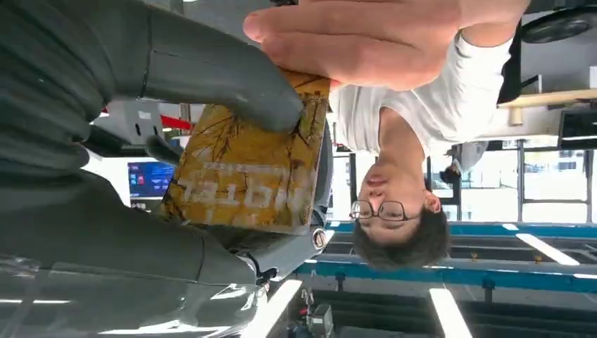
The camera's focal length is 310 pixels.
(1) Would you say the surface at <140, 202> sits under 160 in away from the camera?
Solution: no
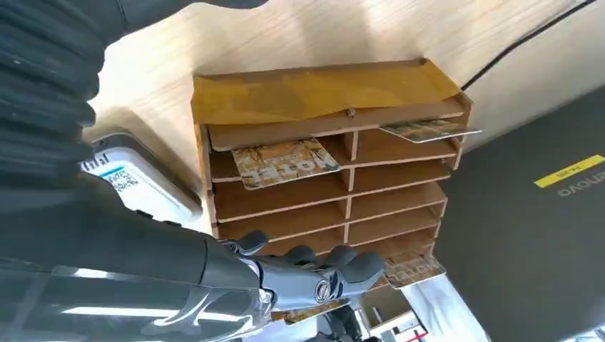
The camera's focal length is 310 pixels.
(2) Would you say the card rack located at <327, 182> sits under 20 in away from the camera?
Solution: yes
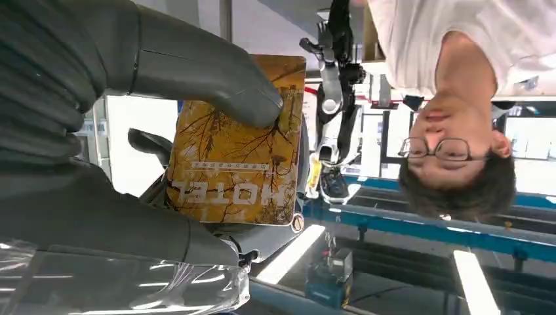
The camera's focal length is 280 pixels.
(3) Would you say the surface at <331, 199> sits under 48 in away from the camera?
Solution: no
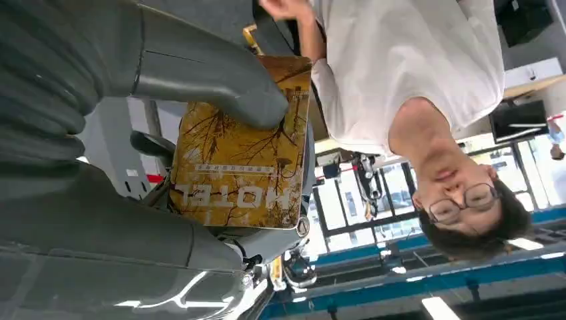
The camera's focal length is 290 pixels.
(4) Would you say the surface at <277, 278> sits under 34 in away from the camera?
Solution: no
